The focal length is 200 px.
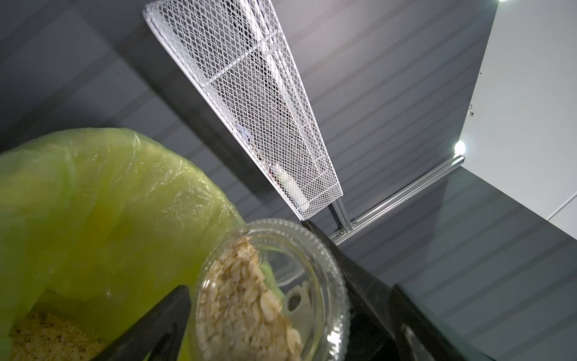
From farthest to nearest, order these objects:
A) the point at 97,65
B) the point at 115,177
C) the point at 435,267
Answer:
the point at 435,267 → the point at 97,65 → the point at 115,177

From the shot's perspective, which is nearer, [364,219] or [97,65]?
[97,65]

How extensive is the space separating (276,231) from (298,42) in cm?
34.0

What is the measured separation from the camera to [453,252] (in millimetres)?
632

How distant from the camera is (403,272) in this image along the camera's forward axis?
661 mm

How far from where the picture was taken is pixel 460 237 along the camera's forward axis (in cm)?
64.4

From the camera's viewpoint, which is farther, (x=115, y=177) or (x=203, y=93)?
(x=203, y=93)

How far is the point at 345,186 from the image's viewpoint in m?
0.635

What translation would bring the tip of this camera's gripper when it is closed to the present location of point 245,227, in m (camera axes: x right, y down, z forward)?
(-0.022, -0.027, 0.010)

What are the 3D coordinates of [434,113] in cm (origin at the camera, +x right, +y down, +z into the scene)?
(41.4, -17.7, 57.2)

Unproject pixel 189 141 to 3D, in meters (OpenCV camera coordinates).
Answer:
(-0.184, -0.068, 0.378)

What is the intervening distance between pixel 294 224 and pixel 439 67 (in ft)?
1.903

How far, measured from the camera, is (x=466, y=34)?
446 mm

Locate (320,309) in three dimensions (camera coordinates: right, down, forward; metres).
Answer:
(0.013, 0.050, 0.084)

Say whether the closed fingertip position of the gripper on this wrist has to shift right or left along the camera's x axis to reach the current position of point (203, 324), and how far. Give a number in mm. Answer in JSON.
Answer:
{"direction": "left", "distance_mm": 37}

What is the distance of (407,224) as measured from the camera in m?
0.730

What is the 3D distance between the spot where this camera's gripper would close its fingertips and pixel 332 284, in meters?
0.022

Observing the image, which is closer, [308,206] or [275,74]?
[275,74]

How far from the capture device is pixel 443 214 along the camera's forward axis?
0.701 m

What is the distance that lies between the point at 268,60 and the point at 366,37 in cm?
20.0

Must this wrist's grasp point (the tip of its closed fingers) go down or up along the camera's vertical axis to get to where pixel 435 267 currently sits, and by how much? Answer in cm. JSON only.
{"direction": "down", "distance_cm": 20.5}

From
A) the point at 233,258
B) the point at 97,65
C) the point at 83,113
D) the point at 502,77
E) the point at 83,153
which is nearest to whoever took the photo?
the point at 233,258

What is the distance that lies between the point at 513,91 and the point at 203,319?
0.761 meters

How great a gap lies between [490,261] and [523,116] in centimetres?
37.6

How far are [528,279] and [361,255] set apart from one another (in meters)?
0.423

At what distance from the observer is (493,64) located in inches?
19.72

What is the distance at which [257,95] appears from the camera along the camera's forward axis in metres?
0.342
